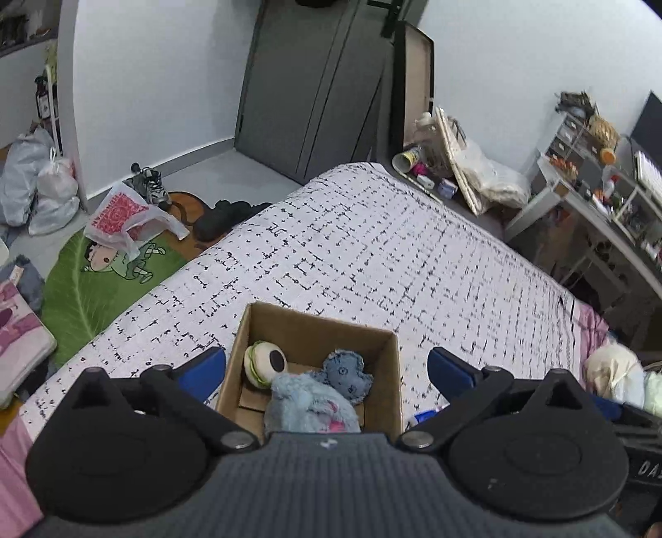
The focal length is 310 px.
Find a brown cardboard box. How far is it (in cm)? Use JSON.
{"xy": [374, 335], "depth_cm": 31.8}
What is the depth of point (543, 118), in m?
0.822
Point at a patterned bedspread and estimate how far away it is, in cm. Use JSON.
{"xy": [372, 257], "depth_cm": 53.2}
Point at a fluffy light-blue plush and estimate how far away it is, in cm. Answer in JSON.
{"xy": [308, 399], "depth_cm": 27.1}
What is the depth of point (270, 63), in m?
1.272
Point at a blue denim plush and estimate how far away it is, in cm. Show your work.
Location: (345, 372)
Edge pixels: (325, 359), (370, 389)
Apparent size = sqrt((370 - 325)^2 + (389 - 359)^2) = 54 px
Actual size: about 6.2 cm
Distance from the camera = focal length * actual size / apparent size = 310 * 6.2 / 54 = 35.6 cm
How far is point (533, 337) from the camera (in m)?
0.492
